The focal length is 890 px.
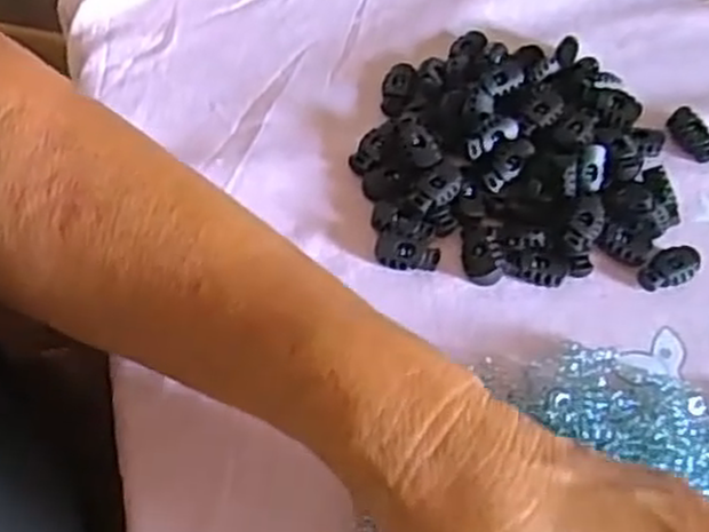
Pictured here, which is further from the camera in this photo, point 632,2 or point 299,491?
point 632,2

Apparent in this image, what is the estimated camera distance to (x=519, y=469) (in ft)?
0.766

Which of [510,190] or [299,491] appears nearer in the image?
[299,491]

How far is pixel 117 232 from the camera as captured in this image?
27.1 cm

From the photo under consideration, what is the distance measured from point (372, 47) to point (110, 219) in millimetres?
228

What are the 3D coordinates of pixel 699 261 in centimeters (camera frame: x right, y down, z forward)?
(15.4, -0.2, 40.1)

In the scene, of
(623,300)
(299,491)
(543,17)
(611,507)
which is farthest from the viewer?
(543,17)

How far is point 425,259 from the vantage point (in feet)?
1.271

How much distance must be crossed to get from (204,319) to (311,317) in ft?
0.108

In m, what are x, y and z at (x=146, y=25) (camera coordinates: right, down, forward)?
(-0.106, -0.122, 0.453)

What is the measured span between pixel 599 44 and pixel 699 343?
17.7 cm

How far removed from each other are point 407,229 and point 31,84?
6.69 inches

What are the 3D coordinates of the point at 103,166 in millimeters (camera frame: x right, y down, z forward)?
(-80, -32, 279)

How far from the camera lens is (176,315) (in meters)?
0.266

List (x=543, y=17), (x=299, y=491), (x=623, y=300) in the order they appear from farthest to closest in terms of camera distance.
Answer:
(x=543, y=17), (x=623, y=300), (x=299, y=491)

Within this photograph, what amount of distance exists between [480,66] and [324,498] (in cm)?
22.6

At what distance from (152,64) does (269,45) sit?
60 mm

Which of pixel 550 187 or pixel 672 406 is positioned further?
pixel 550 187

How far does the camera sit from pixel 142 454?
1.102 feet

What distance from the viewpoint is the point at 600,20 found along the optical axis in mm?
484

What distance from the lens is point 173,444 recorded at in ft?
1.108

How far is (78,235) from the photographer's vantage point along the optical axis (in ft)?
0.894

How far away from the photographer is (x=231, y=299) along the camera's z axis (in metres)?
0.259
